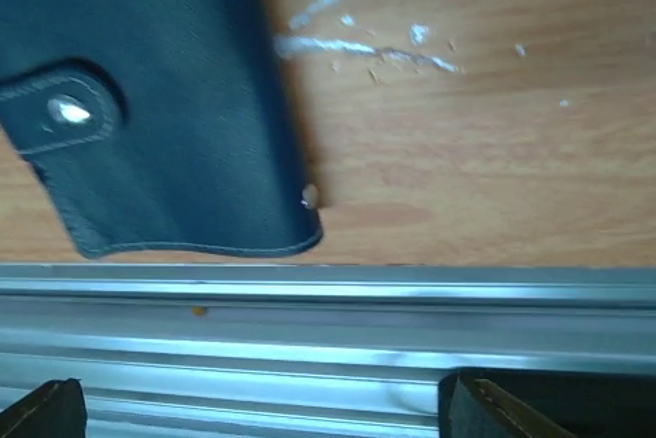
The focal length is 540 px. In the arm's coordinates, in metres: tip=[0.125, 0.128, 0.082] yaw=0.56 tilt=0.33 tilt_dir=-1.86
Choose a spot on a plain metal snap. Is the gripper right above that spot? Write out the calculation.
Plain metal snap: at (66, 110)
Spot straight below the gripper: (336, 175)
Offset right in the picture ≈ -0.066 m
Offset up in the picture ≈ 0.024 m
Picture right, in the arm's axes = (cos(yaw), sin(yaw)) = (cos(0.56), sin(0.56)) = (0.847, 0.531)
Picture up, in the arm's axes = (-sin(yaw), cos(yaw)) = (-0.531, 0.847)
Move = offset right * picture right + offset up * picture up = -0.066 * (0.847, 0.531) + 0.024 * (-0.531, 0.847) = (-0.069, -0.015) m
Goal = tip + move = (0.125, 0.128) + (-0.069, -0.015) = (0.056, 0.113) m
Distance to move = sqrt((-0.069)^2 + (-0.015)^2) = 0.071 m
Lined up (within 0.02 m)? 0.071 >= 0.02, so no
